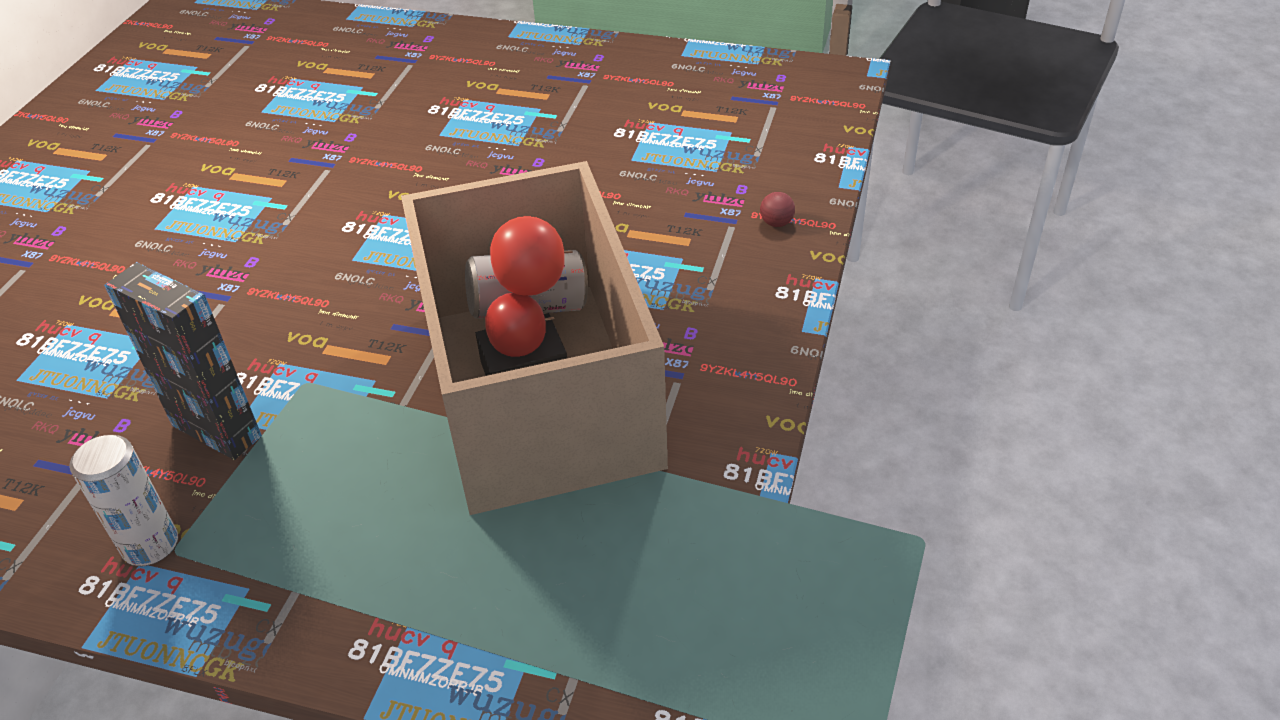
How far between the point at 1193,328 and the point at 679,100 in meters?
1.441

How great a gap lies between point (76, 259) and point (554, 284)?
0.664 m

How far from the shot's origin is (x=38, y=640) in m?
1.027

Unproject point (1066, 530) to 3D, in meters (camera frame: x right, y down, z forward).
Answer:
(0.781, 0.312, 2.094)

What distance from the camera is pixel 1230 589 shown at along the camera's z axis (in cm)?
199.3

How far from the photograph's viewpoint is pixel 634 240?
140.0cm

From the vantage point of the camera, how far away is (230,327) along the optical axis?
1.314 meters

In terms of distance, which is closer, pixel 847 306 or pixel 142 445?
pixel 142 445

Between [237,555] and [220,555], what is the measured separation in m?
0.016

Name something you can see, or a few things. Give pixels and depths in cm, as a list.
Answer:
- ball (777, 209): 137.8 cm

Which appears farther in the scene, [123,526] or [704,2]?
[704,2]

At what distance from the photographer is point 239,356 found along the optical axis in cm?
127.9

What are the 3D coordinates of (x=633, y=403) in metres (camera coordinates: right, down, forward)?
(-0.006, 0.040, 1.061)

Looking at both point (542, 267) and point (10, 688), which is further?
point (10, 688)

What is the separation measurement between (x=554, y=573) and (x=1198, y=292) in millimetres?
2014

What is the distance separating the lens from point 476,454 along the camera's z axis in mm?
1052

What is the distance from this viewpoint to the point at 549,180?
121.9 cm

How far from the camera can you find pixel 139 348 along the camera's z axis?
3.670 feet
